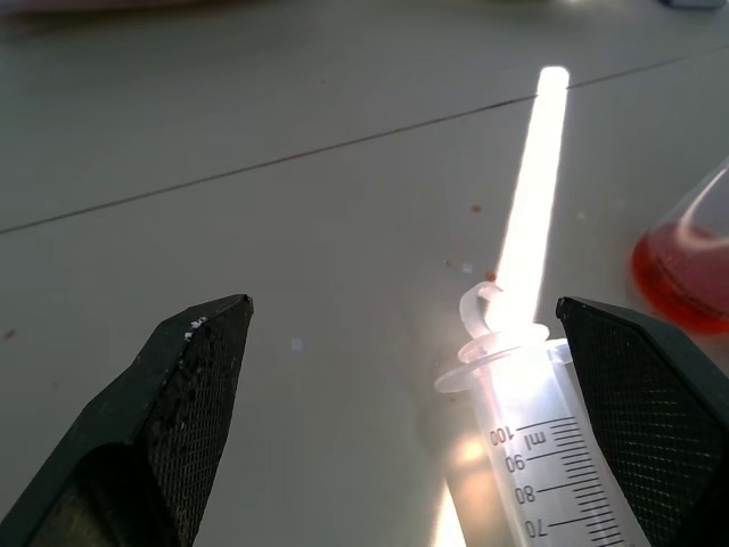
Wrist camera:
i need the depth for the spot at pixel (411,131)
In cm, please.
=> Around 25.5 cm.
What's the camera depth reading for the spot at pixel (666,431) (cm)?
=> It's roughly 6.5 cm from the lens.
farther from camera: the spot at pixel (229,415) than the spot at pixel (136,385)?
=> Yes.
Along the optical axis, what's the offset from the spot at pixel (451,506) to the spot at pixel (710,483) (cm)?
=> Depth difference is -9.6 cm.
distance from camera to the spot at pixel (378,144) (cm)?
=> Around 24.4 cm.
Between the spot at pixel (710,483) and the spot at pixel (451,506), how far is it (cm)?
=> About 11.0 cm.
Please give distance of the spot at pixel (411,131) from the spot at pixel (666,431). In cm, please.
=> Close to 21.8 cm.
